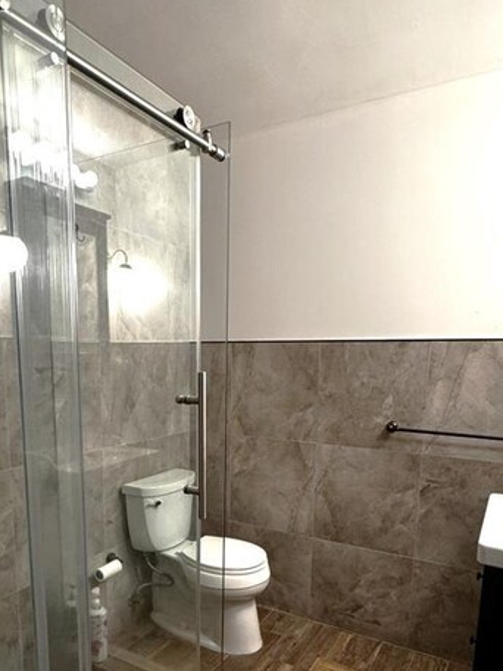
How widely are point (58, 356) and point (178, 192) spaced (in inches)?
46.8

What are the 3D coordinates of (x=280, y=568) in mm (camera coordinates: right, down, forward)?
(159, 1308, 2509)

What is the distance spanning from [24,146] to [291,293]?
59.2 inches

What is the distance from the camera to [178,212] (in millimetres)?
2222

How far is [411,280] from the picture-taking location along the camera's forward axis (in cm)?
237

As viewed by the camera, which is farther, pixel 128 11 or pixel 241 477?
pixel 241 477

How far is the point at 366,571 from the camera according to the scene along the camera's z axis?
7.53ft

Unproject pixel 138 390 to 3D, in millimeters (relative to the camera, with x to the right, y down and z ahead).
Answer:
(-491, 258, 2058)

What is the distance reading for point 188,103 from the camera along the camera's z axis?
255 cm

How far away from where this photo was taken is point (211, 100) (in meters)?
2.51

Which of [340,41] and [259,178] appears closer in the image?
[340,41]

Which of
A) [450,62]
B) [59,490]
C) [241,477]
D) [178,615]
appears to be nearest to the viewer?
[59,490]

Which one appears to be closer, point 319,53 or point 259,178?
point 319,53

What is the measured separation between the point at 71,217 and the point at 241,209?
1.52 metres

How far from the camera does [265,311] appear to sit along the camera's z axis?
2.67m

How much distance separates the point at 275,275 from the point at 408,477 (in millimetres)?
1201

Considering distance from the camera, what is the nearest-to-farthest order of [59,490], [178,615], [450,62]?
[59,490] < [178,615] < [450,62]

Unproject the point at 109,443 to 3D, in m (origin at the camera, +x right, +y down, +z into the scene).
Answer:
(-0.59, 0.46, 1.91)

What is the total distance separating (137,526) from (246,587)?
581 mm

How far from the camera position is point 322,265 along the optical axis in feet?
8.37

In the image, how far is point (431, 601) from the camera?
2.15m

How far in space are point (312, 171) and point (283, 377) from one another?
990mm

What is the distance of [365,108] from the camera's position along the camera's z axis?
8.22ft
